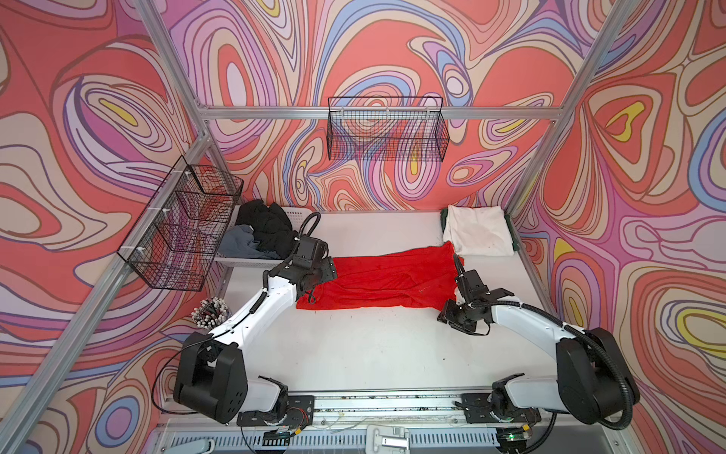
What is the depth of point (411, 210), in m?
1.28
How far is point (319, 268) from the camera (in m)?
0.77
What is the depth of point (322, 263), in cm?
78.6
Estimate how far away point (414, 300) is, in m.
0.93
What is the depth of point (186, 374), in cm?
42.5
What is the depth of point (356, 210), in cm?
128.6
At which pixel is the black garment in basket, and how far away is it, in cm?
(274, 233), 100.5 cm
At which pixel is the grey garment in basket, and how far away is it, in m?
(238, 242), 1.007 m
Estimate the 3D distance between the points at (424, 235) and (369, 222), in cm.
25.5
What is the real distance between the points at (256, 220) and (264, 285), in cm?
59.5
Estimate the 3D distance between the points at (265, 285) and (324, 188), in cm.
71.8
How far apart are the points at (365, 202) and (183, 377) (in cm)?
95.7
